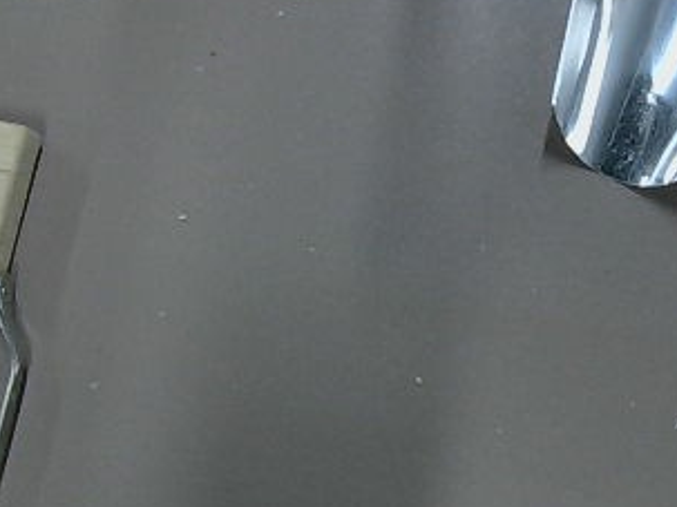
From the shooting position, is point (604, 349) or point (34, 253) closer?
point (604, 349)

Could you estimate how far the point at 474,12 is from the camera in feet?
1.414

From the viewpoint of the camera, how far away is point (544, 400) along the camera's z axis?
0.398 metres

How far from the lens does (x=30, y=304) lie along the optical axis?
17.21 inches

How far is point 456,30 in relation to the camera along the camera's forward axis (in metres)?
0.431

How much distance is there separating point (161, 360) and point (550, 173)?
0.568 feet

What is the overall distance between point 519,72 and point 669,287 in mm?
108

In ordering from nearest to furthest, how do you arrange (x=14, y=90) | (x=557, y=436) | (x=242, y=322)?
1. (x=557, y=436)
2. (x=242, y=322)
3. (x=14, y=90)

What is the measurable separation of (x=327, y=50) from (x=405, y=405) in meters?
0.152

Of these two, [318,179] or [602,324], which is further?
[318,179]

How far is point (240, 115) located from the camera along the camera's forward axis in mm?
438

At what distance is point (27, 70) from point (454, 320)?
0.212 meters

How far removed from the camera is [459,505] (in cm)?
39.6

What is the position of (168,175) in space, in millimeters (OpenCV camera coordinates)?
(-70, -33, 438)

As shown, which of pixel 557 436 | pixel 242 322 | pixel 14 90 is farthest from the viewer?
pixel 14 90

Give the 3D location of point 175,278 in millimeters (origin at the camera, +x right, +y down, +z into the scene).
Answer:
(-65, 10, 430)

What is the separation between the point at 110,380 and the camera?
426mm

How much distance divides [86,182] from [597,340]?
8.66 inches

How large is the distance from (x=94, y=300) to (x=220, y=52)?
115 mm

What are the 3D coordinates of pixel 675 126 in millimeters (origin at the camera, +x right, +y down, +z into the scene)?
(130, -49, 387)

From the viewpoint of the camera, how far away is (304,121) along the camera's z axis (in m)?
0.433

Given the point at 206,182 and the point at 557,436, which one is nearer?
the point at 557,436

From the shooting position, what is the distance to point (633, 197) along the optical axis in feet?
1.333
